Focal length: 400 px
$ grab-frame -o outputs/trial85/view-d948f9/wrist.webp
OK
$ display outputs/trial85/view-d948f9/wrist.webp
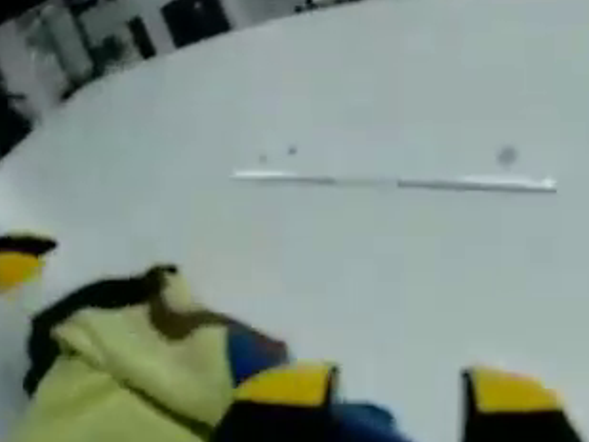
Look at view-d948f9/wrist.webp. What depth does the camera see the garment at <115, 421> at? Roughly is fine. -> 23 cm
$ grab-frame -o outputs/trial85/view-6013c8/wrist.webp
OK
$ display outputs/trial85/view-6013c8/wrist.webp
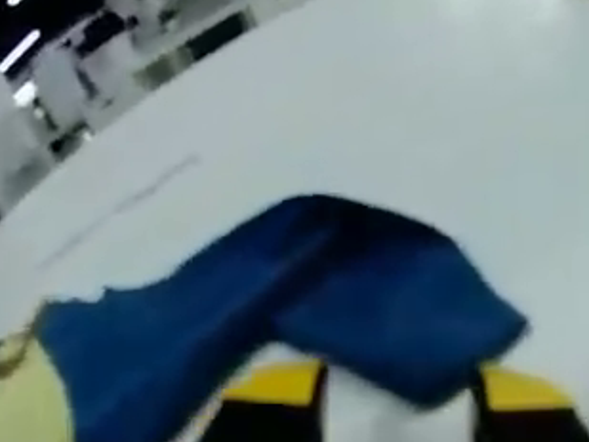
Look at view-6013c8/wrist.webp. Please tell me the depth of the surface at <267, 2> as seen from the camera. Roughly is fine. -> 202 cm
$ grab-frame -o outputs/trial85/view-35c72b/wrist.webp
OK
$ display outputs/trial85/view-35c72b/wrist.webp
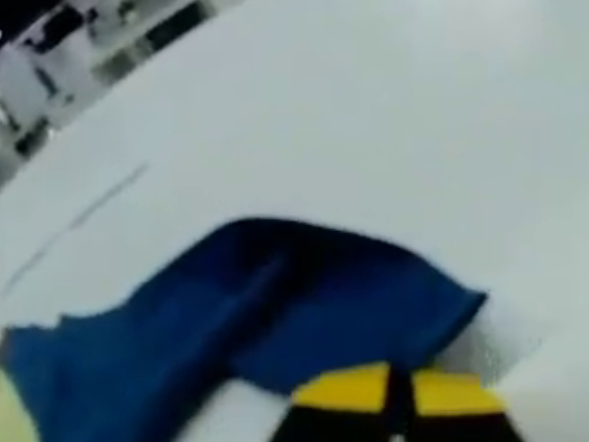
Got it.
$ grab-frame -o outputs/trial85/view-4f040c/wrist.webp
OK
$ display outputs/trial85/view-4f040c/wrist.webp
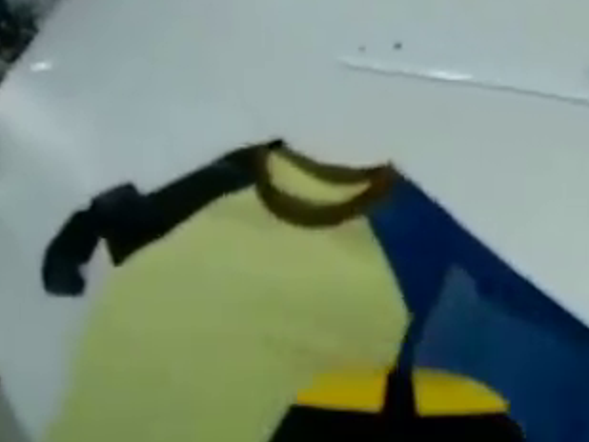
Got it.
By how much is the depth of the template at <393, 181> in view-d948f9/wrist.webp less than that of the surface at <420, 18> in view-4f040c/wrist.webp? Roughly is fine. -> 8 cm
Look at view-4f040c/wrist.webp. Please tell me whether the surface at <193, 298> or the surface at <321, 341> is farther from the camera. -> the surface at <193, 298>
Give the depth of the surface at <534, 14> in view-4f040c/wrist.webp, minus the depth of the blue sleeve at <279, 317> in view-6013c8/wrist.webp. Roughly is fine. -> 13 cm
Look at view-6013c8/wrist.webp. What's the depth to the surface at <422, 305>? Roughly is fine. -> 15 cm
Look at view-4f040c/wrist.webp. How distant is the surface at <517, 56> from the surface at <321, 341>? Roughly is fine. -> 31 cm
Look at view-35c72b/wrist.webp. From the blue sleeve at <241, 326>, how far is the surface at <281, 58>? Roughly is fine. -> 34 cm
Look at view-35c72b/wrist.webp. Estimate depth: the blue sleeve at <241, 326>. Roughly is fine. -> 17 cm
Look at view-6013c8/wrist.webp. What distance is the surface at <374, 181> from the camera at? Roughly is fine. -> 24 cm
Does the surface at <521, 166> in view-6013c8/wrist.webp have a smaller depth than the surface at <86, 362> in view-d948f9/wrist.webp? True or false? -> true
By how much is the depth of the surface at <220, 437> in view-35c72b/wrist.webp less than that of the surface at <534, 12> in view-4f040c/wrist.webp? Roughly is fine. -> 17 cm
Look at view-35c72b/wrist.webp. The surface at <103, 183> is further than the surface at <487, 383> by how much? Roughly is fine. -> 32 cm
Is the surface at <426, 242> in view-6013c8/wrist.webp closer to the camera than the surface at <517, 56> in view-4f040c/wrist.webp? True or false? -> true
